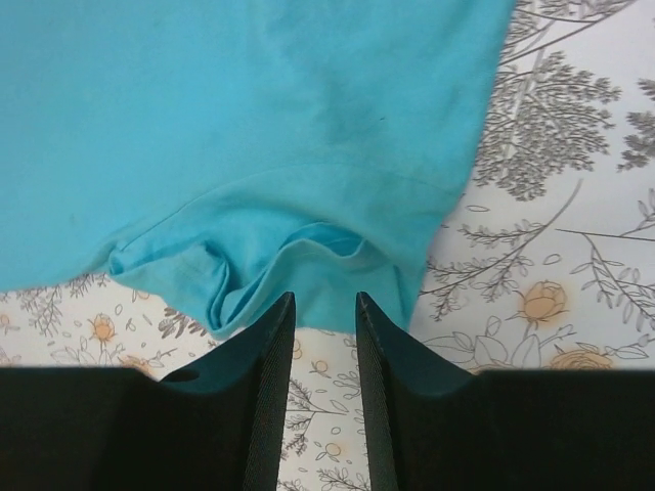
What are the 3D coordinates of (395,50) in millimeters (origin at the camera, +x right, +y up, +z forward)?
(29, 85, 170)

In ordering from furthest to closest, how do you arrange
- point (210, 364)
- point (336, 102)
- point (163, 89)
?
point (163, 89) > point (336, 102) > point (210, 364)

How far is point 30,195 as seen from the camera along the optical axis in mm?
251

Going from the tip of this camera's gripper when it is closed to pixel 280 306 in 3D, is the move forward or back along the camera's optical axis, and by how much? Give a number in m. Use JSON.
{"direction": "back", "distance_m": 0.021}

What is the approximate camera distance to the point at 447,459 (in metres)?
0.04

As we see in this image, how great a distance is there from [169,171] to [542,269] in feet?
0.63

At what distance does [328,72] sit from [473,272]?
0.370ft

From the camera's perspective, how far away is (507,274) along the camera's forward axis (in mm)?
181

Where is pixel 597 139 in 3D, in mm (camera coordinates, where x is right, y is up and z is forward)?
(107, 44, 158)

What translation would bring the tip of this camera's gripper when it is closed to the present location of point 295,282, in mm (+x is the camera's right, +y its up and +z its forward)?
(-14, 3, 47)

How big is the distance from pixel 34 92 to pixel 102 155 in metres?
0.06

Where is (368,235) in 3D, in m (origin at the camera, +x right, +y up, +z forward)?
(0.018, 0.006, 0.173)

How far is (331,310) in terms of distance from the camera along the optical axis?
0.671ft

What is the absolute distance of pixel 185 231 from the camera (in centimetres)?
22.2

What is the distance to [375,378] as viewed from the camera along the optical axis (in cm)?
8.7

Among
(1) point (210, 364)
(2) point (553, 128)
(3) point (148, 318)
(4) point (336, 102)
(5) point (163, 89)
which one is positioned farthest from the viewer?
(3) point (148, 318)

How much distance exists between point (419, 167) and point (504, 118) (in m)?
0.04

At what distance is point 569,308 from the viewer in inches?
6.98

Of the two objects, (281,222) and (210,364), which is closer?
(210,364)

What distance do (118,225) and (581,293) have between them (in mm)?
246

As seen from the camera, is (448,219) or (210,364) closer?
(210,364)

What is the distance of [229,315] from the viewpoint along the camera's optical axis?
0.626 feet

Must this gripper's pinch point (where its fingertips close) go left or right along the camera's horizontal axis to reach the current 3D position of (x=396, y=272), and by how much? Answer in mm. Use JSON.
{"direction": "right", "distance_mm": 33}

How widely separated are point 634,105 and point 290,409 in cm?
22.1

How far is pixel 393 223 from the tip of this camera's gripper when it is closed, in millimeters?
51

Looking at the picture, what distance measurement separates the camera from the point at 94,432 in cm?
3.1
